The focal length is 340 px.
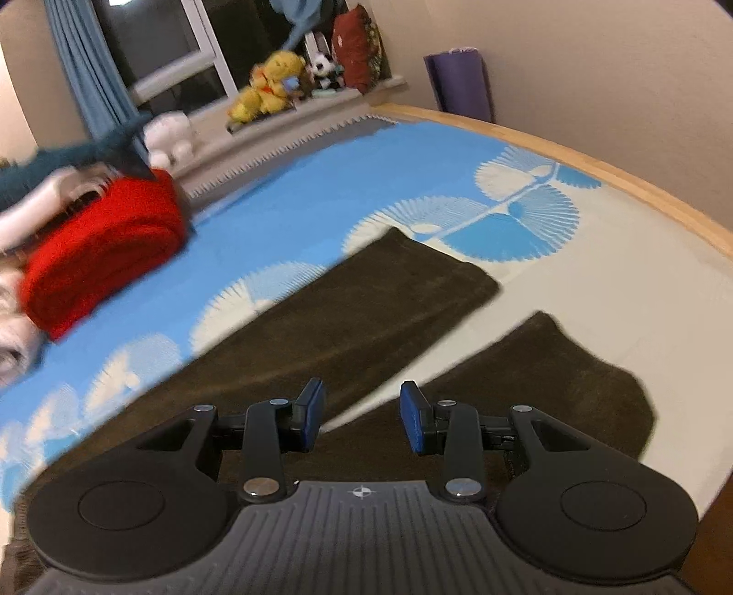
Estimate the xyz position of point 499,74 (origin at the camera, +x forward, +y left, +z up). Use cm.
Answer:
(94.7, -48.4, 83.5)

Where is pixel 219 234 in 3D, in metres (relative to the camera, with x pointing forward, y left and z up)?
(0.799, 0.366, 0.185)

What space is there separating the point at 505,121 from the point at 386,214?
0.849 m

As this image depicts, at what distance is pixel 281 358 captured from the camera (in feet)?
1.447

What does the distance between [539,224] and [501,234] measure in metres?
0.072

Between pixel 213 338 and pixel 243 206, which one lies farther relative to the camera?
pixel 243 206

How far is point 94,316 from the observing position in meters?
0.735

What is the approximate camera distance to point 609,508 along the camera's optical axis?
42 millimetres

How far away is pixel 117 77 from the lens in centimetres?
114.2

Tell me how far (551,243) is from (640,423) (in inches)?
11.79

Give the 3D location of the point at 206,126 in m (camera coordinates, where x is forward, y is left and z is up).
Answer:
(1.469, 0.822, 0.944)

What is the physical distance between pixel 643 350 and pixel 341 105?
130.6cm

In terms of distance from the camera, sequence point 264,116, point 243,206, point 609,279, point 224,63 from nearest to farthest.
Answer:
point 609,279, point 243,206, point 264,116, point 224,63

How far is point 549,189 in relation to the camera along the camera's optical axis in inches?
21.58

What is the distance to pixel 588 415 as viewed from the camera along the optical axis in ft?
0.885

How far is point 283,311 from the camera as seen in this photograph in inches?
19.96

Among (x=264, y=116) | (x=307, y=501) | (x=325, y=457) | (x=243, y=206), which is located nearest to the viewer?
(x=307, y=501)

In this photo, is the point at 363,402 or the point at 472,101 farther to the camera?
the point at 472,101

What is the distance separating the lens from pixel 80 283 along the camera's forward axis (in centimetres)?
67.8

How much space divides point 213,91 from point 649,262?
216.3cm

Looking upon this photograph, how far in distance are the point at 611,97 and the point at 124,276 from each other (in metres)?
1.437

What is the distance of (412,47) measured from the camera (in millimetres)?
1088

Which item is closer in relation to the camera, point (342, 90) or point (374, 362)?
point (374, 362)
